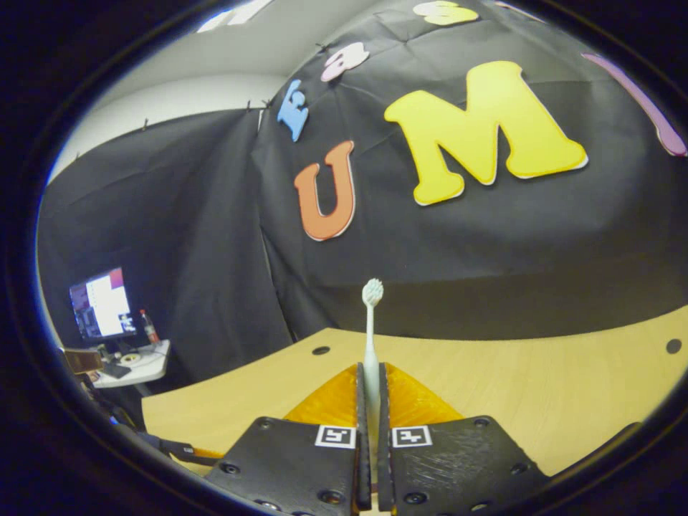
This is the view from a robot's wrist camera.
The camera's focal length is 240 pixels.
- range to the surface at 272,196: 39.0 in
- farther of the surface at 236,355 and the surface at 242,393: the surface at 236,355
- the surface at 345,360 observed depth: 20.9 in
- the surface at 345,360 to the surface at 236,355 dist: 27.0 in
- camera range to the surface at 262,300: 41.2 in
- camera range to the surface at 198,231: 38.1 in
